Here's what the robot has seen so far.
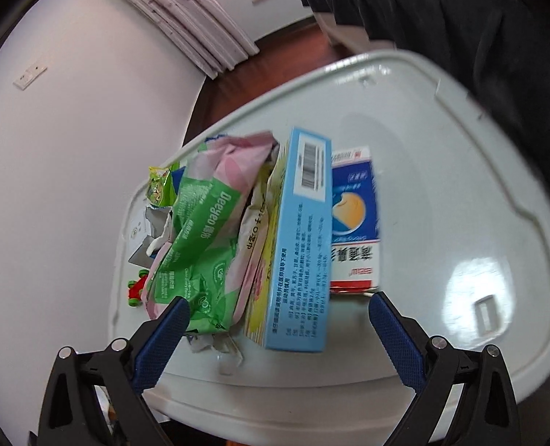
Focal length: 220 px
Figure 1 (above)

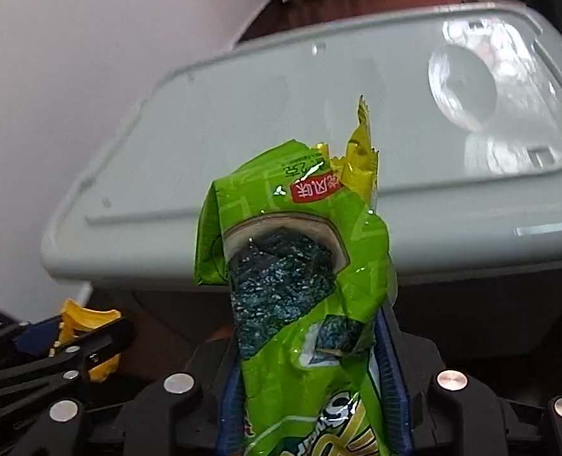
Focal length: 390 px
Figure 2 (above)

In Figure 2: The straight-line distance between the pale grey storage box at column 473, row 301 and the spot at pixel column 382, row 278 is 28.4 cm.
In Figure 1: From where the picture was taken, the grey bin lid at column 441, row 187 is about 14.1 cm away.
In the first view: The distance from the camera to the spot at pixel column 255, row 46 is 137.9 cm.
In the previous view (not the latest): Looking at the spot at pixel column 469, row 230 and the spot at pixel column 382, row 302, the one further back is the spot at pixel column 469, row 230.
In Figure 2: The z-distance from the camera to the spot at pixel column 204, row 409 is 7.5 cm.
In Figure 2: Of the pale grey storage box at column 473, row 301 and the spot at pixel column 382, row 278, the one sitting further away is the pale grey storage box at column 473, row 301.
